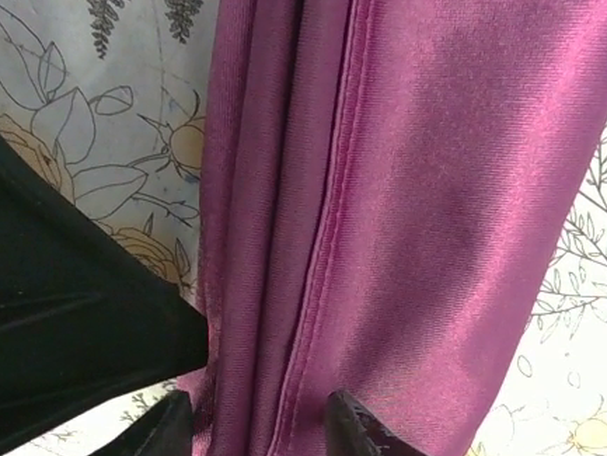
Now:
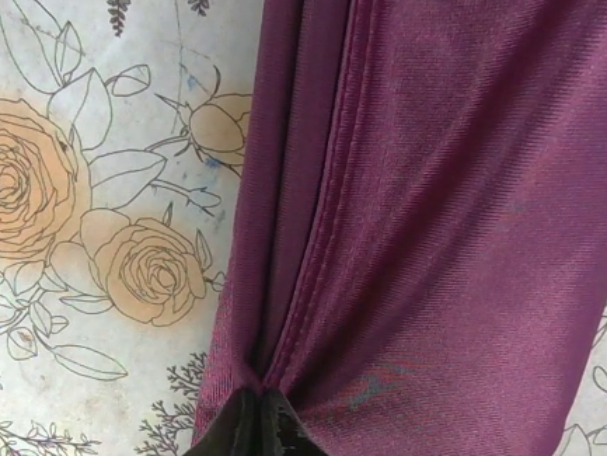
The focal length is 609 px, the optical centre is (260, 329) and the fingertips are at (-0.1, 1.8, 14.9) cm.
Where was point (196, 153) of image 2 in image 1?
[176, 169]
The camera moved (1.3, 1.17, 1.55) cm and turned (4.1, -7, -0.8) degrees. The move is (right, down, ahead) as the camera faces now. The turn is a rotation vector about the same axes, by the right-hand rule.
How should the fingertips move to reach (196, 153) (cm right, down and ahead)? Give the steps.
In image 1: (176, 169)
Lens distortion: small
With the camera's turn undone = (176, 169) rotated by (-4.1, 7, 0.8) degrees = (254, 215)
Disparity in y = 215 - 153 = 62 px
Pixels from centre = 215 - 329 = -114 px
Depth = (focal length * move down - pixels from centre * move ahead) / disparity = (609 * 1.17 - (-114) * 1.55) / 62 = (712.53 - (-176.7)) / 62 = 889.23 / 62 = 14.3 cm
Right of the camera = (x - centre x) * depth / focal length = (196 - 260) * 14.3 / 609 = -1.5 cm
Down from the camera = (y - centre y) * depth / focal length = (153 - 329) * 14.3 / 609 = -4.1 cm
Offset = (right, down, depth) - fingertips = (-1.5, -4.1, 14.3) - (-0.1, 1.8, 14.9) = (-1.4, -5.9, -0.6) cm
Would the fingertips close on that exact spot? no
